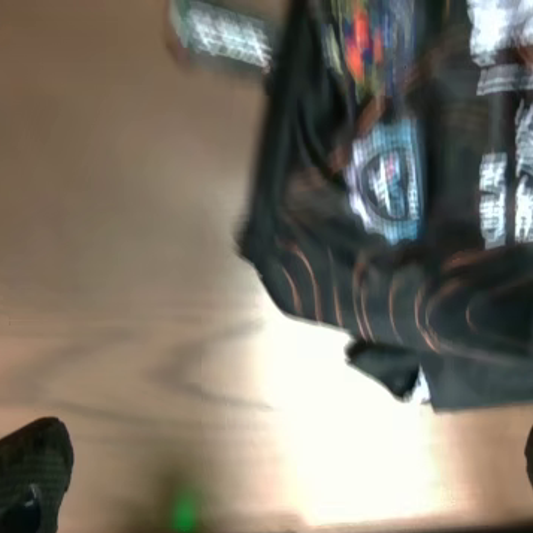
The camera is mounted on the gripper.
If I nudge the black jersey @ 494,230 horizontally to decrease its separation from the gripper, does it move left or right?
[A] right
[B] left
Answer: B
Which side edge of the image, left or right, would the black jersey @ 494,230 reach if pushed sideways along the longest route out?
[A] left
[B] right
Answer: A
